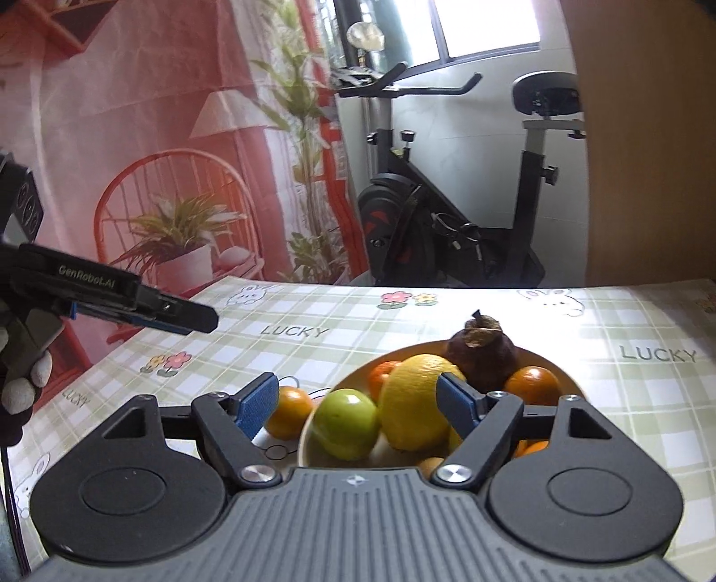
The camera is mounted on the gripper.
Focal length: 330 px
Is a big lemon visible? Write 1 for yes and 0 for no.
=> 1
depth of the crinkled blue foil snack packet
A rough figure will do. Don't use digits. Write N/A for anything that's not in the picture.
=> N/A
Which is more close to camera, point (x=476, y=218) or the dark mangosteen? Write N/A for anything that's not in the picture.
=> the dark mangosteen
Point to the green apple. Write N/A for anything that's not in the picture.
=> (x=346, y=423)
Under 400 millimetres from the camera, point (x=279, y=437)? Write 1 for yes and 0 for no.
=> 1
